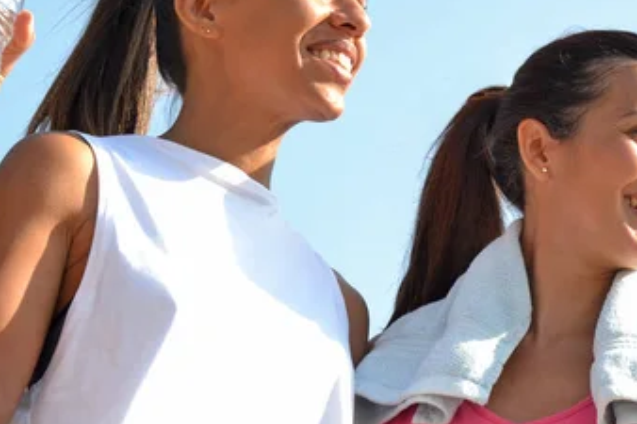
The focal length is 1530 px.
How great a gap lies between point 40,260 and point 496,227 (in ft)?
6.85

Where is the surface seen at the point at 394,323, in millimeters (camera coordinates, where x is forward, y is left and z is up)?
(5028, -250, -364)

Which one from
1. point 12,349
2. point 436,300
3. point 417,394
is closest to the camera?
point 12,349

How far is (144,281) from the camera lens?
392 cm

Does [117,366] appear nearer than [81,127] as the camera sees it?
Yes

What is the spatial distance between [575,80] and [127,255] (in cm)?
172

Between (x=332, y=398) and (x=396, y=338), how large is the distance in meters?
0.68

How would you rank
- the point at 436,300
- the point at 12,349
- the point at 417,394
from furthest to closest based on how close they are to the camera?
the point at 436,300
the point at 417,394
the point at 12,349

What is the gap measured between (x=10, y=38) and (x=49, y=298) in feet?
2.26

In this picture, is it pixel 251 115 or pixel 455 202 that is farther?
pixel 455 202

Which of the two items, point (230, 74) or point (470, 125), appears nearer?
point (230, 74)

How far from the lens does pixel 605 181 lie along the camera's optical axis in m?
4.64

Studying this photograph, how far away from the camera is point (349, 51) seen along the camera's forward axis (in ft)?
15.5

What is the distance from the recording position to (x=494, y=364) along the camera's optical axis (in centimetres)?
453

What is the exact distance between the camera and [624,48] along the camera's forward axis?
4940 mm

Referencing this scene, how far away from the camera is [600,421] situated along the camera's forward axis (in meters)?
4.23

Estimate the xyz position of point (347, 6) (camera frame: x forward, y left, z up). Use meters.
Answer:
(4.75, -0.09, 0.64)

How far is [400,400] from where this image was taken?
4511mm

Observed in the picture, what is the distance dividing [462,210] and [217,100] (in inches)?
47.4

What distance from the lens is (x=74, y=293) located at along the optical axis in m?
3.97

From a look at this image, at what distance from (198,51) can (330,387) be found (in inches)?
48.7

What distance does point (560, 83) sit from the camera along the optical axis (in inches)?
196

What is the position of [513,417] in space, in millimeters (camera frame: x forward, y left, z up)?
(4413, -561, -591)
